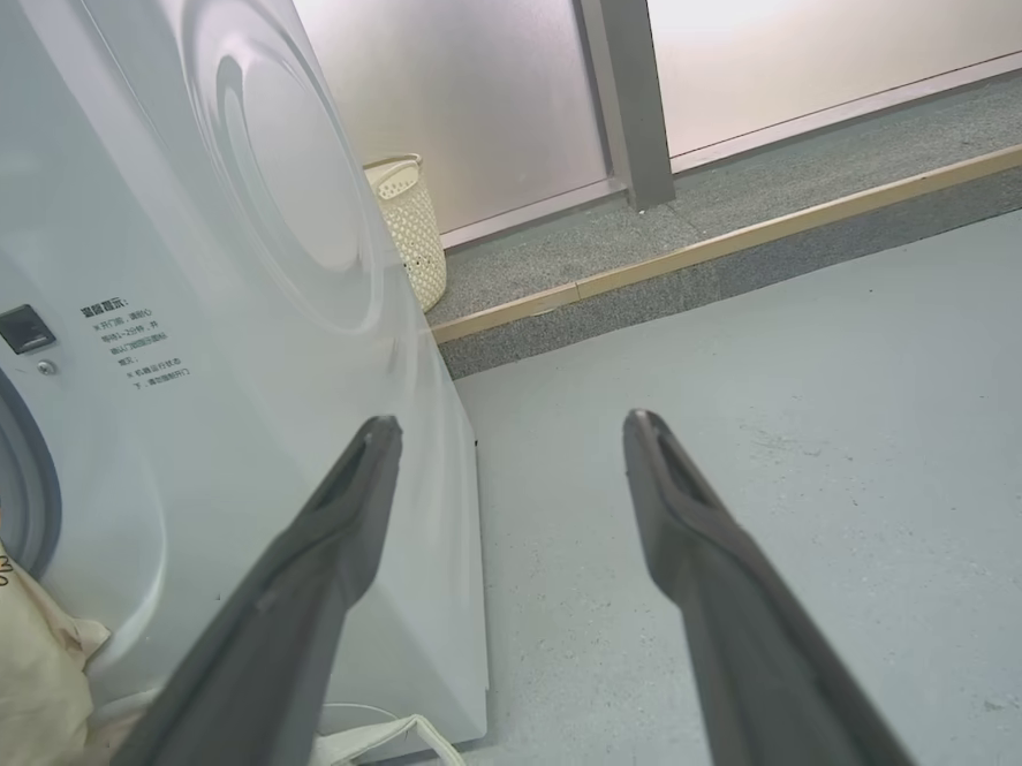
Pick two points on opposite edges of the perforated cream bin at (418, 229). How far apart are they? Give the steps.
Physical span ~ 26.6 cm
Opposite edges: (389, 158), (445, 292)
Span in the image = sqrt((445 - 389)**2 + (292 - 158)**2) = 145 px
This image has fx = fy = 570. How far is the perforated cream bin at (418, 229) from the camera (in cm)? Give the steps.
Distance = focal length * physical span / span in the image = 570 * 26.6 / 145 = 104.6 cm
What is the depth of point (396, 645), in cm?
41.0
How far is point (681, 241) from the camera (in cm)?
101.8
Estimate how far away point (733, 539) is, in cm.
8.4
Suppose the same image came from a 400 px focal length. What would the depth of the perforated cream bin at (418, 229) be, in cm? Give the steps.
Distance = focal length * physical span / span in the image = 400 * 26.6 / 145 = 73.4 cm
